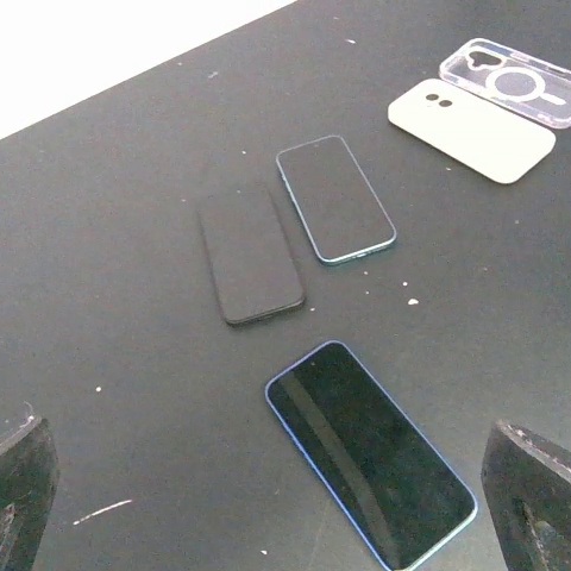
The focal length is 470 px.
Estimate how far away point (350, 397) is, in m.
0.334
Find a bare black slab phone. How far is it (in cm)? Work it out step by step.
Position in the image: (256, 276)
Edges: (209, 264), (286, 244)
Size in the image = sqrt((286 - 209)**2 + (264 - 244)**2) = 80 px
Real size ~ 7.0 cm
Depth = focal length * real size / size in the image = 470 * 7.0 / 80 = 41.1 cm
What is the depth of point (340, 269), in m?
0.398
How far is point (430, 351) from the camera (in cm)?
34.6
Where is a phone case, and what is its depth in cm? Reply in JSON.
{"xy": [544, 92], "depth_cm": 47.9}
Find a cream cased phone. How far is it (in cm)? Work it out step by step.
Position in the image: (483, 136)
Edges: (399, 98), (537, 162)
Size in the image = sqrt((537 - 399)**2 + (162 - 98)**2) = 152 px
Real size ~ 15.6 cm
Depth = focal length * real size / size in the image = 470 * 15.6 / 152 = 48.2 cm
